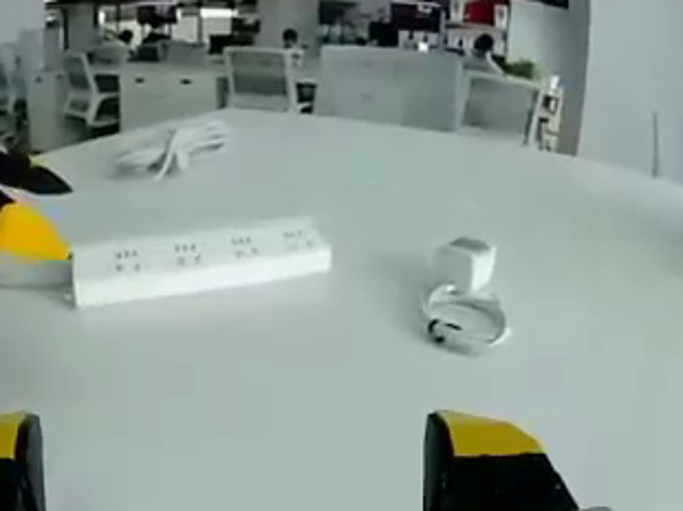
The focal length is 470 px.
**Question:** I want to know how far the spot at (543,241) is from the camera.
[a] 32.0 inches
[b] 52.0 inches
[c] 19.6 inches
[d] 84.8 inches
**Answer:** c

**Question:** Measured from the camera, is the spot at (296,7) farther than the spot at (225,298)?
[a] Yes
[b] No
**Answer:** a

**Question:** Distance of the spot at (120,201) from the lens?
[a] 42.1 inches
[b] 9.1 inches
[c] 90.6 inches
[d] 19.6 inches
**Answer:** d

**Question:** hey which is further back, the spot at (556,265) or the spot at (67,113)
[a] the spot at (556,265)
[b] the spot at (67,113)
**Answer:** b

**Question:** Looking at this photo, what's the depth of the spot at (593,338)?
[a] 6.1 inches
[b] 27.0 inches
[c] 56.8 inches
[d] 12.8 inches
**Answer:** d

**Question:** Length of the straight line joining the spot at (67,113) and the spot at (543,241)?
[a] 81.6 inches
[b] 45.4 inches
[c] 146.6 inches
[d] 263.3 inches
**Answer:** c

